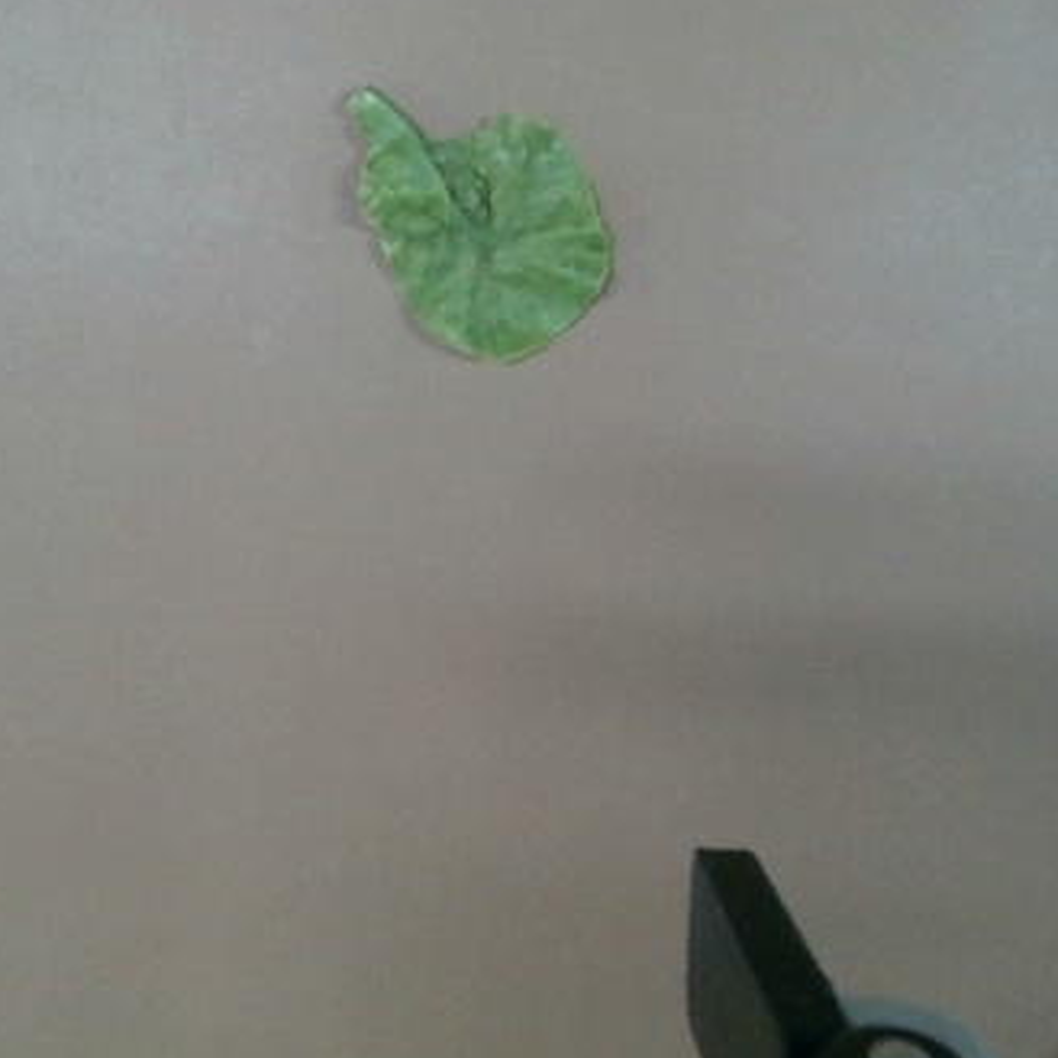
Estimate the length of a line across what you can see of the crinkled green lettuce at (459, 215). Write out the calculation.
Physical size ≈ 10.2 cm
Endpoints: (383, 248), (579, 166)
Apparent size = √((579 − 383)² + (248 − 166)²) = 212 px
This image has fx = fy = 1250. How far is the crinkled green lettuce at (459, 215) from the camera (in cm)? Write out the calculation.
Distance = focal length × physical size ÷ apparent size = 1250 × 10.2 ÷ 212 = 60.1 cm
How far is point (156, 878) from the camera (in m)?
0.650
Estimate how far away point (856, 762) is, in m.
0.639
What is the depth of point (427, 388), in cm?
61.8
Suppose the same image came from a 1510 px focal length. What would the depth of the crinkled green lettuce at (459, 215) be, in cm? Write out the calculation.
Distance = focal length × physical size ÷ apparent size = 1510 × 10.2 ÷ 212 = 72.7 cm
